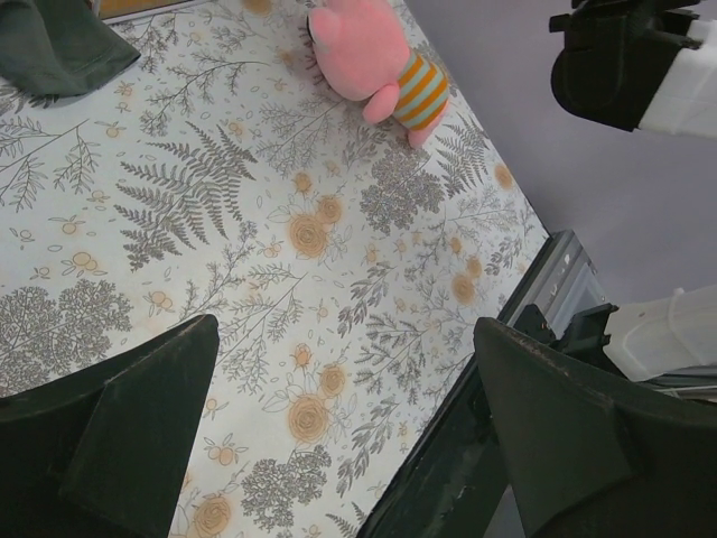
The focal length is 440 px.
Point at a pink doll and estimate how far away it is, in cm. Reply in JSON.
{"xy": [366, 61], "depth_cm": 44.7}
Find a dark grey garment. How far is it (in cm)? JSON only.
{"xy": [58, 50], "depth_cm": 33.3}
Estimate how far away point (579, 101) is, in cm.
28.8
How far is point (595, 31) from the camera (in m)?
0.263
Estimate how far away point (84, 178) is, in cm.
33.1
